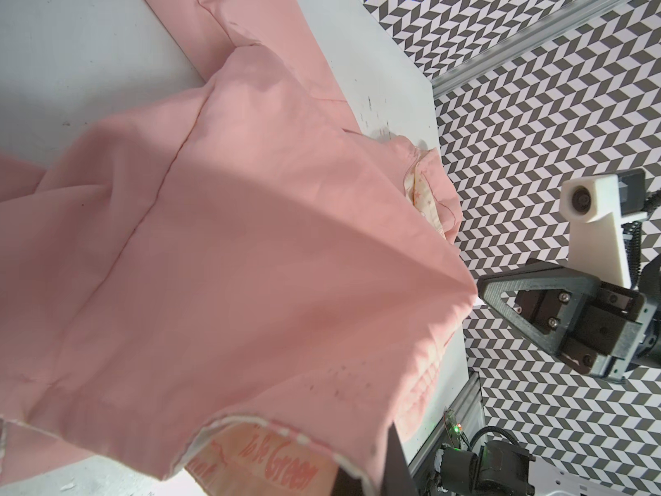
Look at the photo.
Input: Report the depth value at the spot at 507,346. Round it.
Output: 66 centimetres
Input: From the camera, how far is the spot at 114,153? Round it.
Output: 18 centimetres
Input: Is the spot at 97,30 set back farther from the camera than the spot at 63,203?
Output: yes
